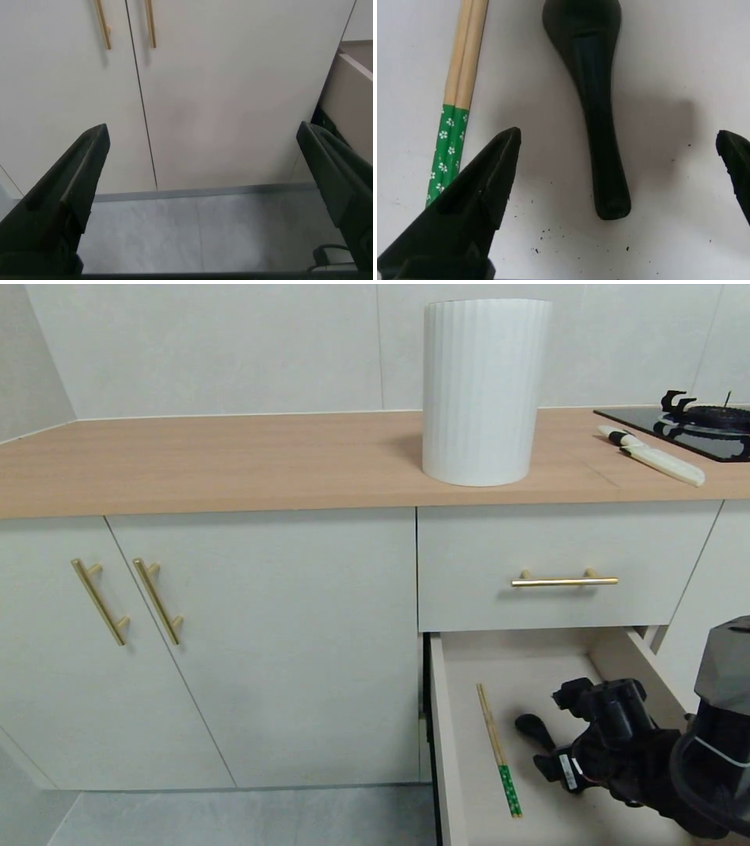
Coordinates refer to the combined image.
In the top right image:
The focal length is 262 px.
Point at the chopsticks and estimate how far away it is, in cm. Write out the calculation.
Pixel: (459, 80)
Opposite edges: (443, 100), (470, 105)
Span in the image = √((470 − 443)² + (105 − 100)²) = 27 px
Actual span ≈ 1.6 cm
Depth = focal length × actual span / span in the image = 262 × 1.6 / 27 = 15.5 cm
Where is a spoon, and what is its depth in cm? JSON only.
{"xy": [595, 104], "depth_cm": 15.9}
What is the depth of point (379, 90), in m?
0.16
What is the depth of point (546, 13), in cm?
16.2
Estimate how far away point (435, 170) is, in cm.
15.6
